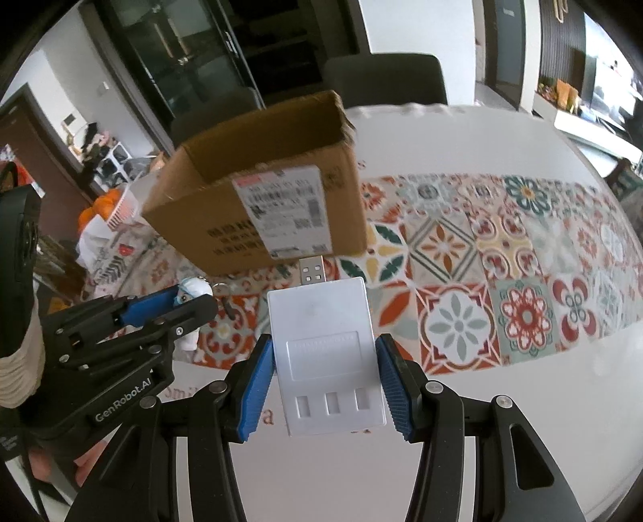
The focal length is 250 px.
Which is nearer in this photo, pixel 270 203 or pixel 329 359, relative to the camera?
pixel 329 359

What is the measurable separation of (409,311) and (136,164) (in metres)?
2.072

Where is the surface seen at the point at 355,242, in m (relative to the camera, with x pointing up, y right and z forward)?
(0.039, 0.035, 0.279)

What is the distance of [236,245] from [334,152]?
0.160 metres

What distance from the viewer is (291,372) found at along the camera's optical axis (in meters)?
0.108

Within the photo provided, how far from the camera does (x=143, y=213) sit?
0.689ft

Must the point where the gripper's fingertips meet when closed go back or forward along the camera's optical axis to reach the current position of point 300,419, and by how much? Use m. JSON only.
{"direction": "back", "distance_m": 0.027}

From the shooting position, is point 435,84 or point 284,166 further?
point 435,84

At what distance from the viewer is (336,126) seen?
282 millimetres

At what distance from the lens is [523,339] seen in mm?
200

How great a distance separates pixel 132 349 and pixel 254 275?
0.238 metres

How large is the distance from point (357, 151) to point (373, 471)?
47.5 cm

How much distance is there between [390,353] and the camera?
97 millimetres

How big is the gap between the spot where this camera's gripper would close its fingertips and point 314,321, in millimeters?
23

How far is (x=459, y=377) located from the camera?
0.671 feet

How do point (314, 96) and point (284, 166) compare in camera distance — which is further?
point (314, 96)

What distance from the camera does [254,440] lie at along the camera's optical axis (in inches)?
8.57

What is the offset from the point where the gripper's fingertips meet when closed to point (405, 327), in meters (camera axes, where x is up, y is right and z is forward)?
(-0.017, 0.082, 0.115)

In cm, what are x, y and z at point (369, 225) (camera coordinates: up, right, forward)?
(6.7, 5.8, 32.0)

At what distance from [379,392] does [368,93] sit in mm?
790

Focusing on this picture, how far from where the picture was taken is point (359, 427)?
10.0 cm

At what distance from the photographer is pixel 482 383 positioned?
19.4 cm

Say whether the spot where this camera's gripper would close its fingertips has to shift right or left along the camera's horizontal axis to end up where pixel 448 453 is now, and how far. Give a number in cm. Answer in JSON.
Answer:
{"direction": "right", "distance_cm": 3.1}

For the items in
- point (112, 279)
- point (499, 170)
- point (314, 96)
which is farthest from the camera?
point (112, 279)

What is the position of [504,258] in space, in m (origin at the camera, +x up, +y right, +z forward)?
(0.023, 0.224, 0.250)

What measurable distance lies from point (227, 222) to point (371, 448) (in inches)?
10.50

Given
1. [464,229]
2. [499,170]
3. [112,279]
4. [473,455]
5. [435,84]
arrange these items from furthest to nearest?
[435,84] → [112,279] → [499,170] → [464,229] → [473,455]
